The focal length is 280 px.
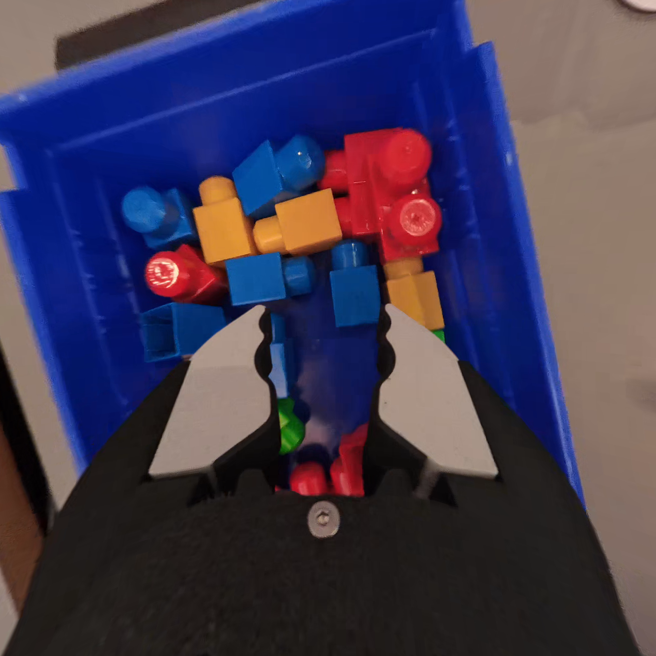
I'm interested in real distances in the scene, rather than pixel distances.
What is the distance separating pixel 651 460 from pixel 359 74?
1.106ft

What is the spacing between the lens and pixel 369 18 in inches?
4.55

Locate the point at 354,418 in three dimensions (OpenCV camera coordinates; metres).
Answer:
(0.021, 0.072, 0.220)

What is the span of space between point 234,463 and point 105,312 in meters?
0.140

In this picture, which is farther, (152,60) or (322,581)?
(152,60)

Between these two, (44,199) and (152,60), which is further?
(44,199)

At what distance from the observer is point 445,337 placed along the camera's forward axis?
0.192 m

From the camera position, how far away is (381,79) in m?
0.145

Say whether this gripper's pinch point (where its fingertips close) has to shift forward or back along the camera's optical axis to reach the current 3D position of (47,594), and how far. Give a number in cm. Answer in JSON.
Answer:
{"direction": "back", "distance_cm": 10.0}

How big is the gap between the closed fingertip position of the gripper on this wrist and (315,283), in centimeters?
7.5

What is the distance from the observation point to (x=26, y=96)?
11.5 centimetres

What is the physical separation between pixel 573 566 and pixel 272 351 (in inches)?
6.42

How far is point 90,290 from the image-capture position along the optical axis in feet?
0.479

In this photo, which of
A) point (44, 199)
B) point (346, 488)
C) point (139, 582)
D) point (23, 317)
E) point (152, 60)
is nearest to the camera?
point (139, 582)

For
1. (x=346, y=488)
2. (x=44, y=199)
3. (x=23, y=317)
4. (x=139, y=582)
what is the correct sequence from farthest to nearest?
(x=23, y=317) → (x=346, y=488) → (x=44, y=199) → (x=139, y=582)

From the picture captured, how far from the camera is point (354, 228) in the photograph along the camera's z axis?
178 mm

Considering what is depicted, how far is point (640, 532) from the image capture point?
0.717 feet

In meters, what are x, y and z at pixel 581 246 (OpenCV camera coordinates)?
(0.187, -0.060, 0.203)

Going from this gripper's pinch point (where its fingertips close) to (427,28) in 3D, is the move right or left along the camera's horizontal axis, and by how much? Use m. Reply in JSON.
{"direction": "right", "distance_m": 0.046}

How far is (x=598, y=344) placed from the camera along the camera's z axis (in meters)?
0.208

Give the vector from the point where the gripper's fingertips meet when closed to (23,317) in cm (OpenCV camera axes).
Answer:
(-25.5, 0.1, 8.9)

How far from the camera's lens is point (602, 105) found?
0.194 metres

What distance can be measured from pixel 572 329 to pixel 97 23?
42.9 centimetres

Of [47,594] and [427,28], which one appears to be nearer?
[47,594]

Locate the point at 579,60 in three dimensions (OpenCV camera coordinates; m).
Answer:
(0.176, -0.187, 0.192)

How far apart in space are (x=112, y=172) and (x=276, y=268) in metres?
0.109

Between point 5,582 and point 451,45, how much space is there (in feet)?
1.527
